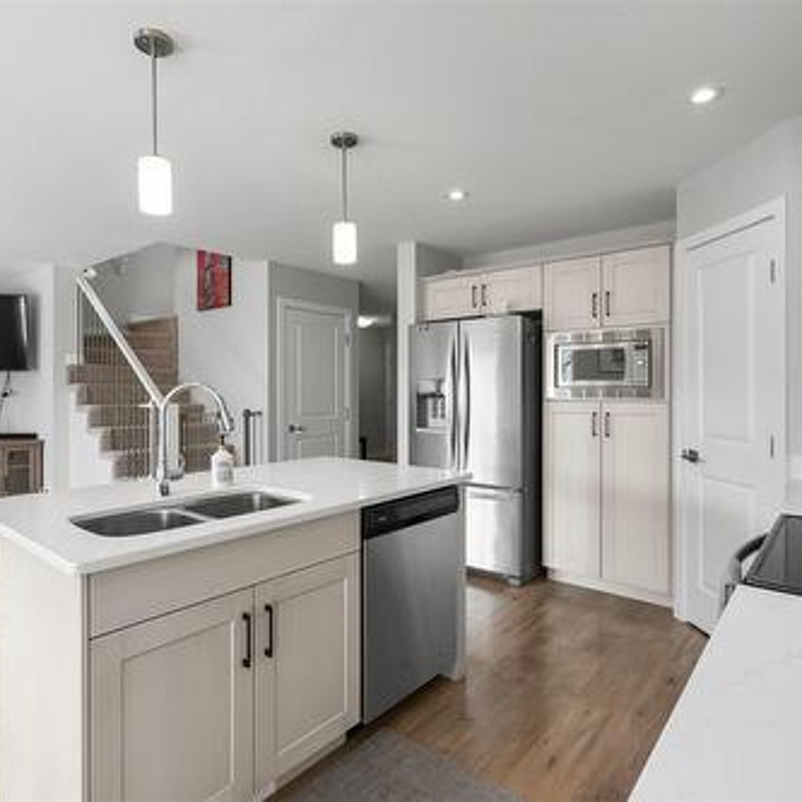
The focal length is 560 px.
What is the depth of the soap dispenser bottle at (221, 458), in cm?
219.7
